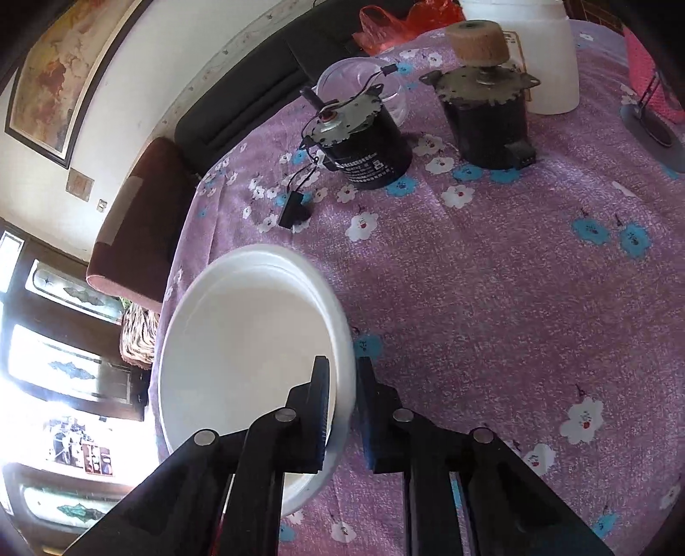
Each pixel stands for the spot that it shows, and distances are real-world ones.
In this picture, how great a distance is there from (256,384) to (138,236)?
49.11 inches

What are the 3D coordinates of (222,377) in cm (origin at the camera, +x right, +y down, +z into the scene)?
(-8.2, 5.9, 16.8)

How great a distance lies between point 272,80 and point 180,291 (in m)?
1.068

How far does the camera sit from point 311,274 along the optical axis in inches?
4.55

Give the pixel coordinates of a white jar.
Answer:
[544,56]

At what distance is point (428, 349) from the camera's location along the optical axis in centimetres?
12.7

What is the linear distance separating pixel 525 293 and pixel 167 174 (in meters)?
1.626

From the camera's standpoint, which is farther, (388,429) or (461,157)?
(461,157)

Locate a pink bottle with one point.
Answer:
[651,64]

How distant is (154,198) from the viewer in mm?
1056

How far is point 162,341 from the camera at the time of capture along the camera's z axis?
30.2 cm

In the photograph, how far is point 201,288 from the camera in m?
0.167

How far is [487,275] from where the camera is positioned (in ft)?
0.392

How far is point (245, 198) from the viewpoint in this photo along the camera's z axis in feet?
0.965

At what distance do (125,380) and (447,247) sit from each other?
329.7cm

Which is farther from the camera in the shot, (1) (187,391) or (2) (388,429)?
(1) (187,391)

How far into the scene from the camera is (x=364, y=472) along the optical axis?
122 mm

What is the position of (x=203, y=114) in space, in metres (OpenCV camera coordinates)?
(-0.667, -0.893, 0.947)

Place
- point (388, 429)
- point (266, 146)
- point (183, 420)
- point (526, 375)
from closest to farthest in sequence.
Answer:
point (388, 429) < point (526, 375) < point (183, 420) < point (266, 146)
